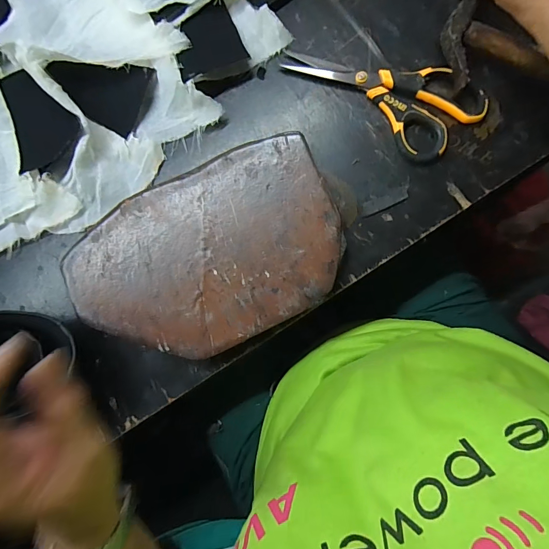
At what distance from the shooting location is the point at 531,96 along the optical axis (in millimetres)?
348

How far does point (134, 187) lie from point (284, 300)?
0.652 feet

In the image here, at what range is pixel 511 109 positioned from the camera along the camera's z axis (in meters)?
0.353

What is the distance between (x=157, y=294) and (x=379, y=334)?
23.2cm

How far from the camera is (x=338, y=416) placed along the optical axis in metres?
0.299

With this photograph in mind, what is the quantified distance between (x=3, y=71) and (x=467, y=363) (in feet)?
1.752

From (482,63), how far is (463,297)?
0.249 meters

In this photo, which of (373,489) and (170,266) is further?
(170,266)

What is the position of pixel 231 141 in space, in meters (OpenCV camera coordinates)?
(-0.045, -0.141, 0.375)

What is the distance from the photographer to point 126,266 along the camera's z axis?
13.94 inches

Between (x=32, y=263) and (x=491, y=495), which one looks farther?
(x=32, y=263)

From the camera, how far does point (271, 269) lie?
0.345 meters

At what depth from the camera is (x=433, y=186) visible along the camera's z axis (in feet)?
1.162

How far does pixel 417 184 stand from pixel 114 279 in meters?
0.312

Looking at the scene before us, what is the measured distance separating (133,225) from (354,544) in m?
0.308

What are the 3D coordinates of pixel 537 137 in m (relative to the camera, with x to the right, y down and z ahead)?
(0.254, -0.134, 0.348)

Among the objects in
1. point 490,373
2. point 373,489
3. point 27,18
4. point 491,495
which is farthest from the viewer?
point 27,18

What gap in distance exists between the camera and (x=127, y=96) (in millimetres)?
374

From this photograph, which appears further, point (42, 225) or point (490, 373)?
point (42, 225)

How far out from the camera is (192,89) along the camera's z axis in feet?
1.139

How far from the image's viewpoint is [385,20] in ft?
1.203

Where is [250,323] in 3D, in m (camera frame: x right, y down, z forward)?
(-0.023, 0.045, 0.342)

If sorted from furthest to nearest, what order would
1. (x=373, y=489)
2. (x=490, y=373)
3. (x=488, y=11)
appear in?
(x=488, y=11)
(x=490, y=373)
(x=373, y=489)
